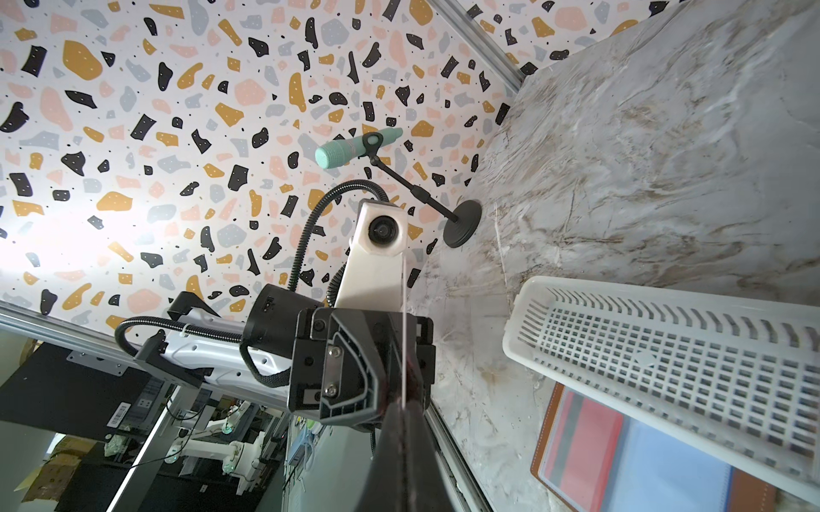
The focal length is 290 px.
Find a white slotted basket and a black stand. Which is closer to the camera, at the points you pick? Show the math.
White slotted basket: pixel (704, 365), depth ≈ 23.8 cm
Black stand: pixel (462, 219), depth ≈ 66.6 cm
Compare the depths: 23.8 < 66.6
Answer: white slotted basket
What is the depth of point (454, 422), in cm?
43.6
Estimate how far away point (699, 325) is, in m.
0.25
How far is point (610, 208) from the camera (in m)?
0.38
